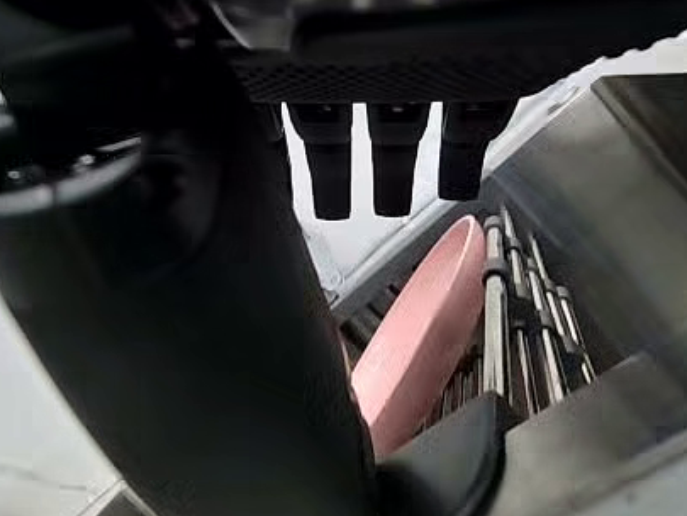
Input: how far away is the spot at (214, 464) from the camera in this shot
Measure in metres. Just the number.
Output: 0.062
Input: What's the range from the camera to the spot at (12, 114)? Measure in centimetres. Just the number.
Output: 5.1
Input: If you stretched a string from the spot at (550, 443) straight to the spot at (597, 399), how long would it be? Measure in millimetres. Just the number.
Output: 10
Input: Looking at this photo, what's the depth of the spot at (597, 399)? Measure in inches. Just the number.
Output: 2.9
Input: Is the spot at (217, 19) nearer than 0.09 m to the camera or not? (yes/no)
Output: Yes.
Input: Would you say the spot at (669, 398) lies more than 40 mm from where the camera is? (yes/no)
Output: Yes.
